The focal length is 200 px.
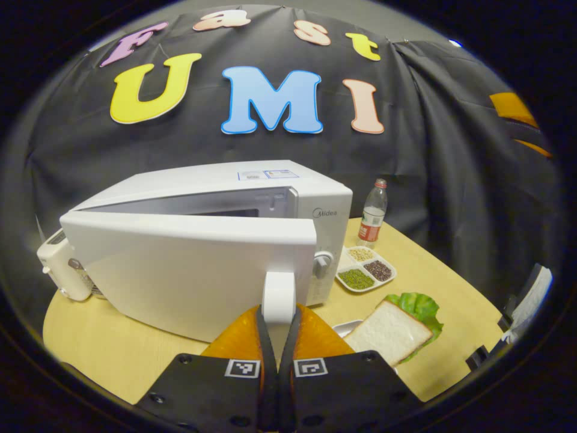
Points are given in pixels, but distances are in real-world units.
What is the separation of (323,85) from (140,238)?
811 mm

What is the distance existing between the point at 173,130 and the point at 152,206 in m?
0.464

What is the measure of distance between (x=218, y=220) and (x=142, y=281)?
0.410 ft

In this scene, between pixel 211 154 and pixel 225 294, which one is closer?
pixel 225 294

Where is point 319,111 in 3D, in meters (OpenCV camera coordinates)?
(0.125, -0.451, 0.624)

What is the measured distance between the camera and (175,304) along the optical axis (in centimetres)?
16.8

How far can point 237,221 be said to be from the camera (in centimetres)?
14.5

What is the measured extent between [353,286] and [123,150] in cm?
82.6

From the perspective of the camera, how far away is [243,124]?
1.860ft

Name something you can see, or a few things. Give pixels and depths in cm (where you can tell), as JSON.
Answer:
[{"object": "small white appliance", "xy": [64, 267]}, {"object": "white microwave oven", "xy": [226, 199], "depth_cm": 22.8}, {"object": "plastic water bottle", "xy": [372, 213]}, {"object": "round wooden table", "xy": [87, 343]}]

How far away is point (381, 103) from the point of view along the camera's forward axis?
66.7 cm

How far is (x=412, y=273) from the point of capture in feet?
1.468

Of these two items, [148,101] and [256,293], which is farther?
[148,101]

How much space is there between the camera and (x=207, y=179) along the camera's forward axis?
26.9 cm

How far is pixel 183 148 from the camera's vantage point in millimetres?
523

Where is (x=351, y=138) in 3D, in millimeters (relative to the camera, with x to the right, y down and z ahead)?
(264, -362, 696)

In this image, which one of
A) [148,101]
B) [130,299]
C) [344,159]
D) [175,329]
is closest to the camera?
[130,299]

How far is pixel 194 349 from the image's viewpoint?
22.7 cm
